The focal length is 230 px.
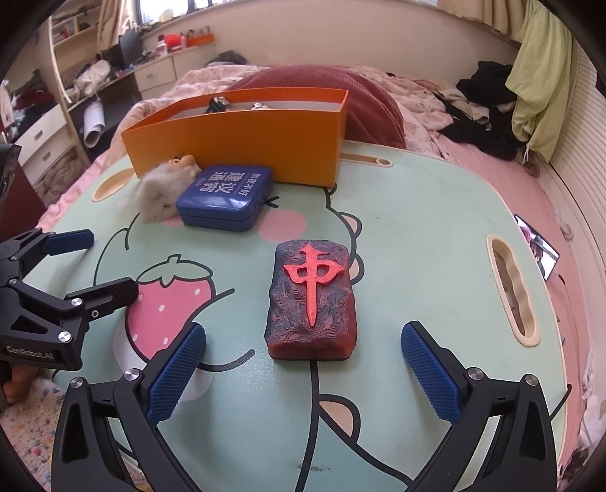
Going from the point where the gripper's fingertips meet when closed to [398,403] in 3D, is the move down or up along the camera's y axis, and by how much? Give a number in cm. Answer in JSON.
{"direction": "down", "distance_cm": 3.4}

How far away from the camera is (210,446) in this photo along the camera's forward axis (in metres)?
0.075

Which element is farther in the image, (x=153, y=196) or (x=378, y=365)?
(x=153, y=196)

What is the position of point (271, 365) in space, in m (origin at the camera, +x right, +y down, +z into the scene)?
(-0.016, 0.052, 0.105)

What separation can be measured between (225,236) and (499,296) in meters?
0.207

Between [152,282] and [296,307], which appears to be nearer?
[296,307]

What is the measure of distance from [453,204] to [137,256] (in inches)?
11.09

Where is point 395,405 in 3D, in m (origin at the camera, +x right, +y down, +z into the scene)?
(0.044, 0.071, 0.089)

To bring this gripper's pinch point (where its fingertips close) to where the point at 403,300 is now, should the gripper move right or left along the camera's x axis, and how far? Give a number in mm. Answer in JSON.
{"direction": "right", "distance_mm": 58}

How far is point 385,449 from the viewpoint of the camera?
0.075 metres

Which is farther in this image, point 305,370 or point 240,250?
point 240,250

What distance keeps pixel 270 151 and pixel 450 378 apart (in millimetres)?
186

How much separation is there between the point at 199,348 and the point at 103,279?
115 mm

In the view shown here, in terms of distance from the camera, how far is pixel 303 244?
120 millimetres

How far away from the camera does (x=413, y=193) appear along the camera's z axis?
0.645 feet

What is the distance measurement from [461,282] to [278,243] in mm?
130

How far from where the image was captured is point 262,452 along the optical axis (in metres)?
0.076

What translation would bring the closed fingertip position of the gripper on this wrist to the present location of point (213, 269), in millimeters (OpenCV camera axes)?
(-59, -29, 13)

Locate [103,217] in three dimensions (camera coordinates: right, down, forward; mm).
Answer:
(-221, -44, 186)

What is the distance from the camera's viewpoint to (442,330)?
113mm

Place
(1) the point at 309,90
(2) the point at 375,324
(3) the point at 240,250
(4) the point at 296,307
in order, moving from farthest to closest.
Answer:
(1) the point at 309,90 > (3) the point at 240,250 > (2) the point at 375,324 > (4) the point at 296,307

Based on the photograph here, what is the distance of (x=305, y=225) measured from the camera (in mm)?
168

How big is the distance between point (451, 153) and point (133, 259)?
744 mm

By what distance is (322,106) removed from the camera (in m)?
0.238

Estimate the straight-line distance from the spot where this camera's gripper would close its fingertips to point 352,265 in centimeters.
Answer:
4.6

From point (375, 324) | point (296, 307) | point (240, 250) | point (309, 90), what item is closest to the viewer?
point (296, 307)

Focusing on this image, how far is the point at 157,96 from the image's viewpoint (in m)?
0.963
